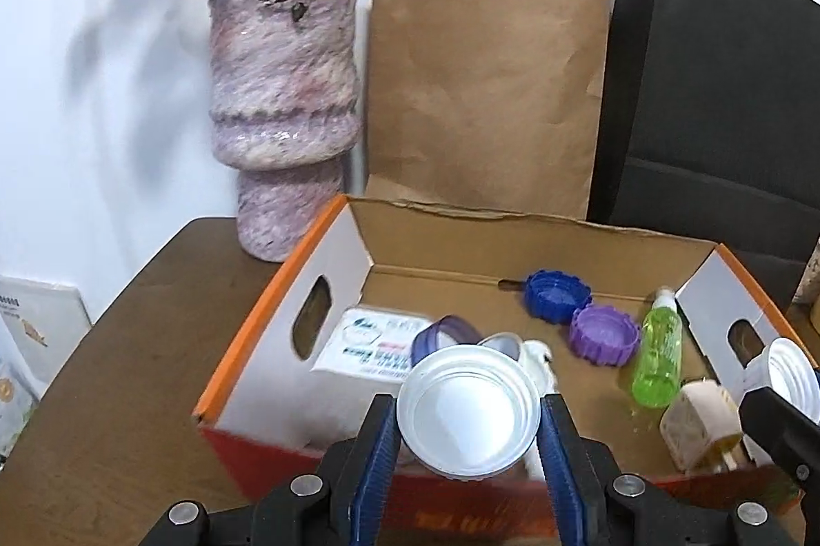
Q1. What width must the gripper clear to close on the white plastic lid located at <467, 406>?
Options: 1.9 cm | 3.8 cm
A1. 3.8 cm

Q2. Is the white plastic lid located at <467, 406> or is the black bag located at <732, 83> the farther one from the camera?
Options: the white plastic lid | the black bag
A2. the black bag

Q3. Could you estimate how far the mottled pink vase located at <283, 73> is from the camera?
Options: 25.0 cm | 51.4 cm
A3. 25.0 cm

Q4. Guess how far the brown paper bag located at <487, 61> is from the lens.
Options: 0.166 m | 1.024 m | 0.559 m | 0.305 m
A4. 0.305 m

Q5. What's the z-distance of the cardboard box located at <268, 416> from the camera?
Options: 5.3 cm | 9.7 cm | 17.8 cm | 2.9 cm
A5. 17.8 cm

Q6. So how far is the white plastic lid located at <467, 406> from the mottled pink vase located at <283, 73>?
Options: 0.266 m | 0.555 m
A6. 0.266 m

